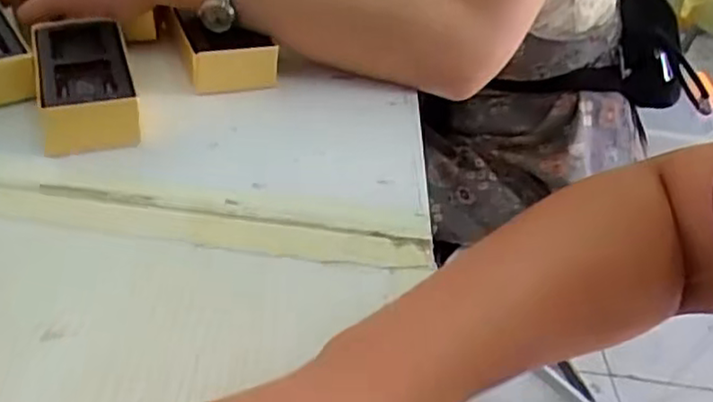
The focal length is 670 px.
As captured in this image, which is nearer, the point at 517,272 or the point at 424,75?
the point at 517,272

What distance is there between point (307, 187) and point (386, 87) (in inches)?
5.05

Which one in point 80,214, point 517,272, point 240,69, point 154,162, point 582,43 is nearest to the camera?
point 517,272

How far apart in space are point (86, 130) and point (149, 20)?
13.7 cm

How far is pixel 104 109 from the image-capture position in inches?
13.75

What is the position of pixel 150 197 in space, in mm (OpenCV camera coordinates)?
(-108, -2, 339)

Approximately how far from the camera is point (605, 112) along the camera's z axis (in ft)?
2.481

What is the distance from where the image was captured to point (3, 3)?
0.443m

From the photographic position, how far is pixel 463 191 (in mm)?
750

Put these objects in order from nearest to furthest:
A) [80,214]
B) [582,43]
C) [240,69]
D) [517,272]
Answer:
[517,272] → [80,214] → [240,69] → [582,43]

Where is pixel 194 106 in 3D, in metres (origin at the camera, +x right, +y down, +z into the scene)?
(-0.104, -0.060, 0.417)

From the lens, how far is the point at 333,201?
0.359 meters

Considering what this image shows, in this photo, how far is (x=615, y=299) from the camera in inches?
11.98

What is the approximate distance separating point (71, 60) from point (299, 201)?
0.169 meters

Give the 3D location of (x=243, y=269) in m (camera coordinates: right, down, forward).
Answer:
(-0.054, 0.032, 0.315)

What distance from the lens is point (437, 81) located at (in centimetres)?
46.1

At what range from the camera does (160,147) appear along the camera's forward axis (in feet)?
1.229

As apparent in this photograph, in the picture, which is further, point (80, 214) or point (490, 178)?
point (490, 178)

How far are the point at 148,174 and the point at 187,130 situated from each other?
48 mm

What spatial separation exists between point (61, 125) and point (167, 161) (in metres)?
0.061

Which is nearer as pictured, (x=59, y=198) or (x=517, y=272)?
(x=517, y=272)

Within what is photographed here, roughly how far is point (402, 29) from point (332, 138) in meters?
0.086

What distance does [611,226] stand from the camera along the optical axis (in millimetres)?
303
